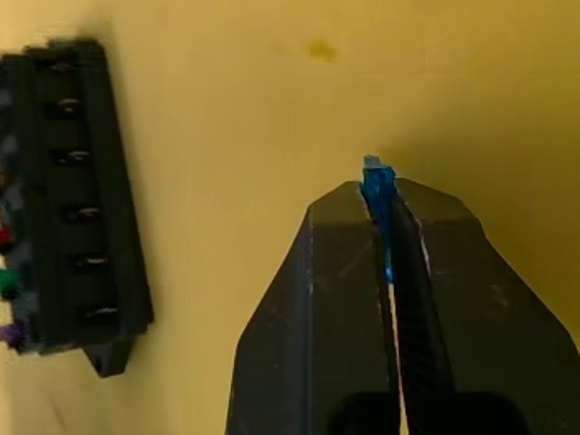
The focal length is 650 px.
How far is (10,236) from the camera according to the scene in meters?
0.200

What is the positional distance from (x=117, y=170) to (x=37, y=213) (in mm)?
27

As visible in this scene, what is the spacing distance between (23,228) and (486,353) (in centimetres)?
16.1

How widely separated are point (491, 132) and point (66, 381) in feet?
0.741

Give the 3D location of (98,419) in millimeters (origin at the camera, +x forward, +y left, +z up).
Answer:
(245, 69, -73)

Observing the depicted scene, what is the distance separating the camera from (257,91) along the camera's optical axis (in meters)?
0.140

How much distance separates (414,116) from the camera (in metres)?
0.103

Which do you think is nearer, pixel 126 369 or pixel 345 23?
pixel 345 23

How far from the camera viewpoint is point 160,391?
0.202 metres

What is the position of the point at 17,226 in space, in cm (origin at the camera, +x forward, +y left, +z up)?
(19.4, 8.0, -0.2)

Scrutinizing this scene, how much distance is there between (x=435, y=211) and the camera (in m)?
0.082

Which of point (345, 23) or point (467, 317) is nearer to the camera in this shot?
point (467, 317)

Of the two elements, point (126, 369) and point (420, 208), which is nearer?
point (420, 208)

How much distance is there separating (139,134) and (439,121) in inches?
4.76

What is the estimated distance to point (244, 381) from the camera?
0.215 ft

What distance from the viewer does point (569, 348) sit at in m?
0.065

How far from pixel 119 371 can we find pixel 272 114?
122 mm

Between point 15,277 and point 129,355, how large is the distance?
44 millimetres

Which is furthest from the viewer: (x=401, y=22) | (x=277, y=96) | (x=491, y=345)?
(x=277, y=96)

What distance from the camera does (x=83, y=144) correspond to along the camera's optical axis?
20.3 cm

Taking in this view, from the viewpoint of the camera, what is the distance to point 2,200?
204mm

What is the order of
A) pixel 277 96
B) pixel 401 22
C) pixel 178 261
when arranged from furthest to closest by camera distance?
pixel 178 261, pixel 277 96, pixel 401 22

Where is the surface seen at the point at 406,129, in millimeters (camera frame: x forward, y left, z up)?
(105, -19, 15)
